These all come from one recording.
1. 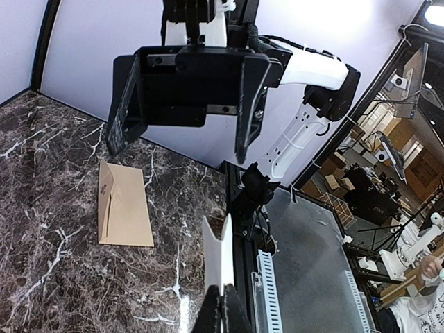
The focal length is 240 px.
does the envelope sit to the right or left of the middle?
left

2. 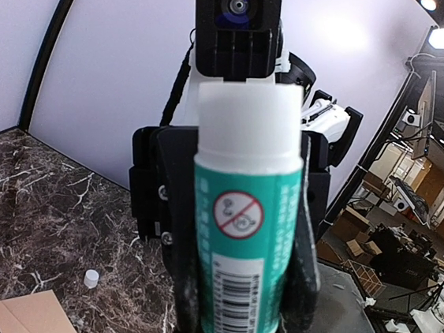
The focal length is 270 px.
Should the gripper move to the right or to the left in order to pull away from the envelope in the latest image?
right

